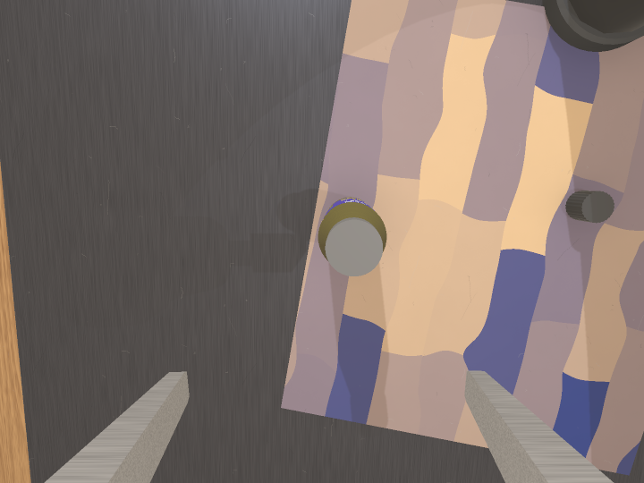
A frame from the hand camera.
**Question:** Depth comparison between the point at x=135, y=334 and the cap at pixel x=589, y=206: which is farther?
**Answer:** point at x=135, y=334

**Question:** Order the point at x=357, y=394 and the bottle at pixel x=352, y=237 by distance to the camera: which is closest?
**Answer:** bottle at pixel x=352, y=237

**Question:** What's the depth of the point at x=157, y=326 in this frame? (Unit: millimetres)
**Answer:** 368

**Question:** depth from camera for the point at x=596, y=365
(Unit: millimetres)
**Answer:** 350

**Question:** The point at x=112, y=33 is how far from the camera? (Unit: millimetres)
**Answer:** 332

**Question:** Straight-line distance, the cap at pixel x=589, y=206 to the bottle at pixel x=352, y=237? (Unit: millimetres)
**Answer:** 218

